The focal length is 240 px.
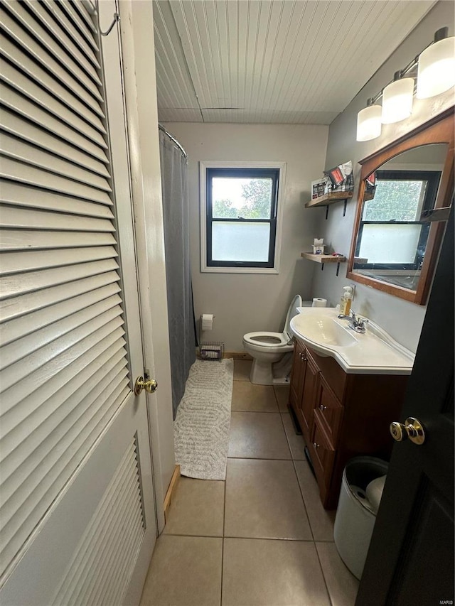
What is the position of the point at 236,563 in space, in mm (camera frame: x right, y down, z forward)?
(41, 1199, 1102)

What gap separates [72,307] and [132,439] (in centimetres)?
55

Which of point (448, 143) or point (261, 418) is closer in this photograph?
point (448, 143)

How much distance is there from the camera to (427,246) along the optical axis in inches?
44.5

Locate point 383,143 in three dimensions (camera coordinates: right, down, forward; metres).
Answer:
(0.94, -0.96, 1.44)

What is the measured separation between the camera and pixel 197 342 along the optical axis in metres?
2.90

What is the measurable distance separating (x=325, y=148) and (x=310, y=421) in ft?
7.90

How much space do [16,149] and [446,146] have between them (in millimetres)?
1504

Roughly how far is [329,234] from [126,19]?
6.40 ft

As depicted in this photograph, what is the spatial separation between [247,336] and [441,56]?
83.5 inches

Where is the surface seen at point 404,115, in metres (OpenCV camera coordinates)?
(0.89, -0.95, 1.21)

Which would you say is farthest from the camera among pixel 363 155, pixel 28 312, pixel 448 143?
pixel 363 155

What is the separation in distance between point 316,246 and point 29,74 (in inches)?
85.2

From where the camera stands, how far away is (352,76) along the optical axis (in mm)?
1586

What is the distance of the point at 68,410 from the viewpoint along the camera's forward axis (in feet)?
1.63

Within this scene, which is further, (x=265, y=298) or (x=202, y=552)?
(x=265, y=298)

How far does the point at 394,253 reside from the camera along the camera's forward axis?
1.37 m

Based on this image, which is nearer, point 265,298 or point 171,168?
point 171,168

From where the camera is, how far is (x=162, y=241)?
1.10 metres

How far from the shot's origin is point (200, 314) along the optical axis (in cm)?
280

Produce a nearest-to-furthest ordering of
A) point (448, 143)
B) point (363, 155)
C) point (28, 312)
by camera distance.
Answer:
point (28, 312) → point (448, 143) → point (363, 155)

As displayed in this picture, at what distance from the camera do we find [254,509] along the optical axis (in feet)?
4.33

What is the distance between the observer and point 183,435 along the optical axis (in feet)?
5.86
